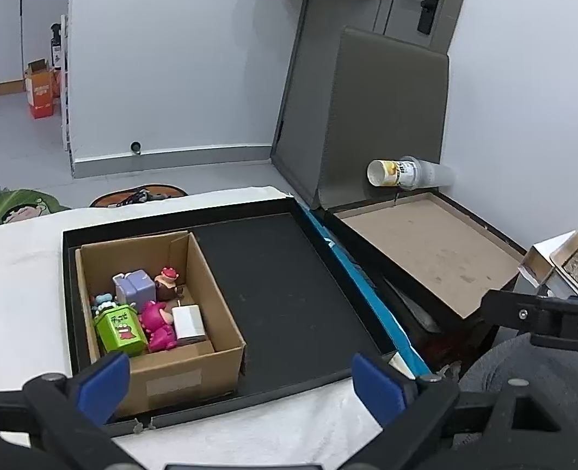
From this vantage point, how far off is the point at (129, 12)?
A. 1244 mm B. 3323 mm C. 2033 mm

A

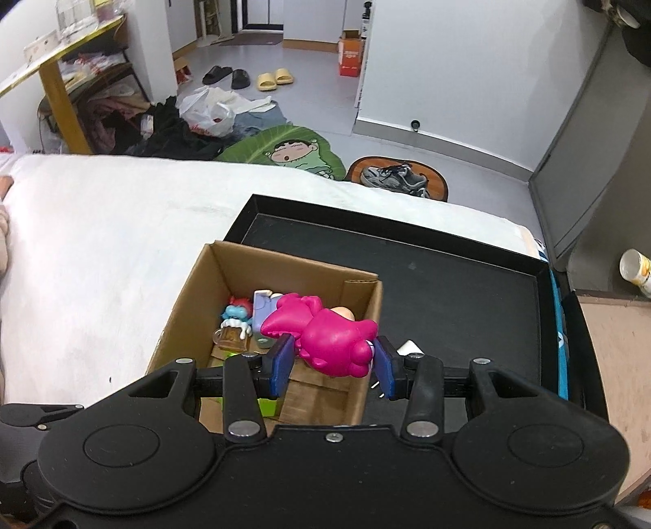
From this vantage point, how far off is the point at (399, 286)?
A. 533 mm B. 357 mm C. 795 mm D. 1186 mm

B

